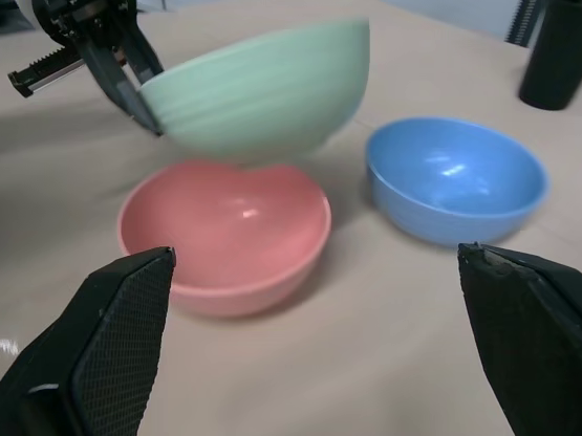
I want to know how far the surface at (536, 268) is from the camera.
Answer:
3.0 inches
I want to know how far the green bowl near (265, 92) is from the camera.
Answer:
7.4 inches
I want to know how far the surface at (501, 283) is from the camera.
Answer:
3.2 inches
